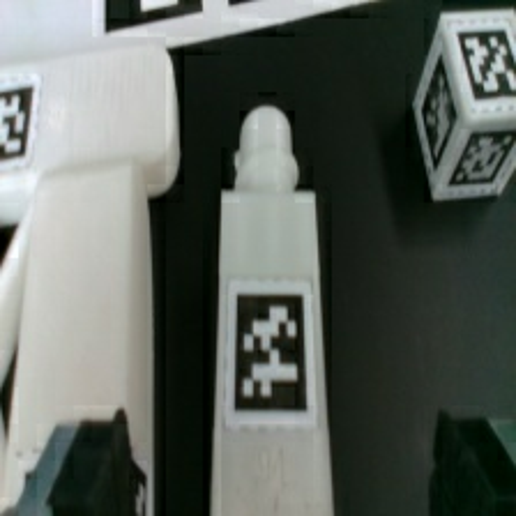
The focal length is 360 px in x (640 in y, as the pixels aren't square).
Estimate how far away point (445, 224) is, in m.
0.151
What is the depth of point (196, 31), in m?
0.180
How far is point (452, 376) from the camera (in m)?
0.133
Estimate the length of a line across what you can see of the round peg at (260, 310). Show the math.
Physical size ~ 2.9 cm
Edge pixels: (219, 310), (321, 310)
Size in the image = 321 - 219 = 102 px
